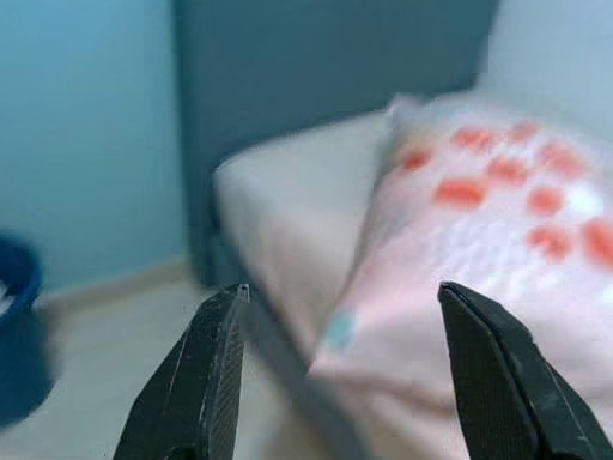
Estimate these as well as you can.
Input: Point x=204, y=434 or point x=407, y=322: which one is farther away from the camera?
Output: point x=407, y=322
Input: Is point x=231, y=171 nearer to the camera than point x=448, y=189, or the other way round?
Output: point x=448, y=189
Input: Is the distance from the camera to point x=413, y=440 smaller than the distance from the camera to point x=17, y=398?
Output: yep
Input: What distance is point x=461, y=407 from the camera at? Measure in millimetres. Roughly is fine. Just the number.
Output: 98
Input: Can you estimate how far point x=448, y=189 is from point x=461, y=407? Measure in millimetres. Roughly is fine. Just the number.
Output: 532
